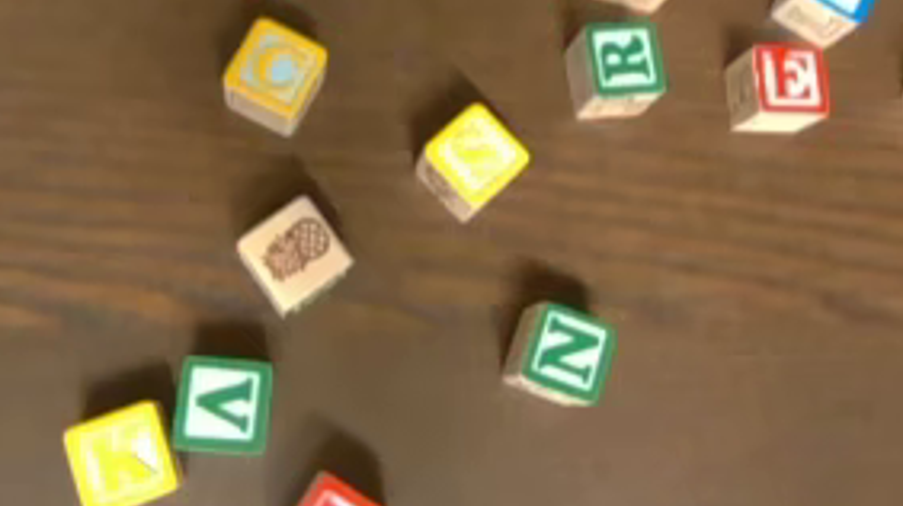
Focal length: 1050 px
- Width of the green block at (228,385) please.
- roughly 3.1 cm
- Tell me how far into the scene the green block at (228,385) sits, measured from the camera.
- roughly 35.2 cm
